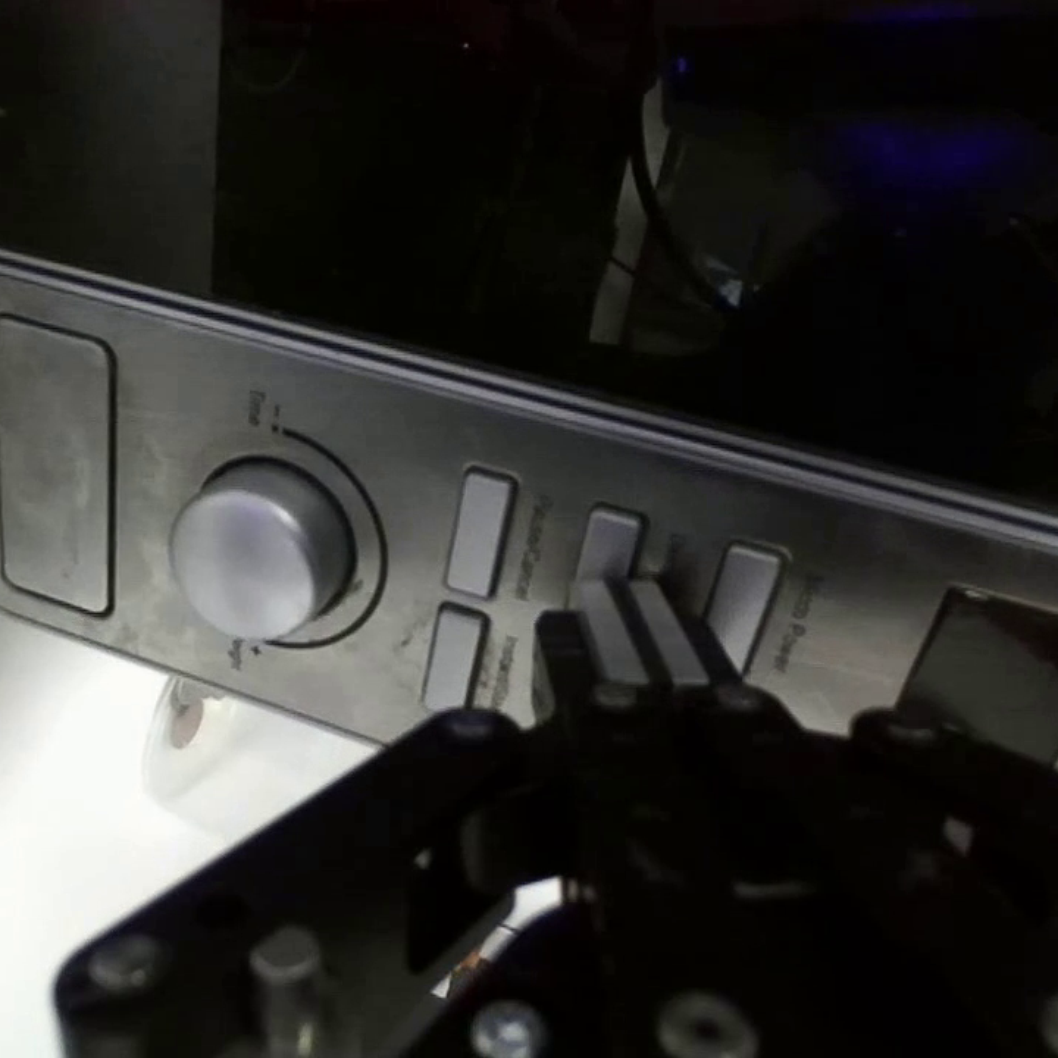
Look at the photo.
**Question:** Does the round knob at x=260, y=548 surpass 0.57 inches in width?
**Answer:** Yes

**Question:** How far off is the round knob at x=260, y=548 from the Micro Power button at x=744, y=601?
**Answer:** 3.2 inches

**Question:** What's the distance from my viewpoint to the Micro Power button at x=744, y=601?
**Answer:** 6.7 inches

